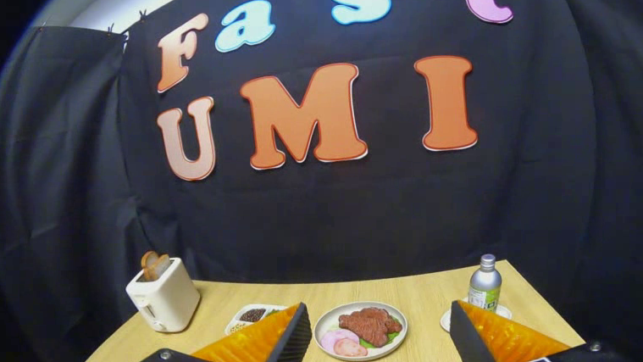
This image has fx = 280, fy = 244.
Prompt: Where in the image can you see a round plate?
Response: (329, 348)

Prompt: Estimate how far from the lens the surface at (434, 86) is.
Response: around 67.2 centimeters

Prompt: Locate a white toaster with one point.
Response: (162, 295)

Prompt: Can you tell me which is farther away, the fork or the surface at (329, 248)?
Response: This image doesn't seem to have a fork in it.

Prompt: Can the camera see the bottle right now? Yes or no?
Response: yes

Prompt: Camera-to-surface at (397, 6) range?
Response: around 64.2 centimeters

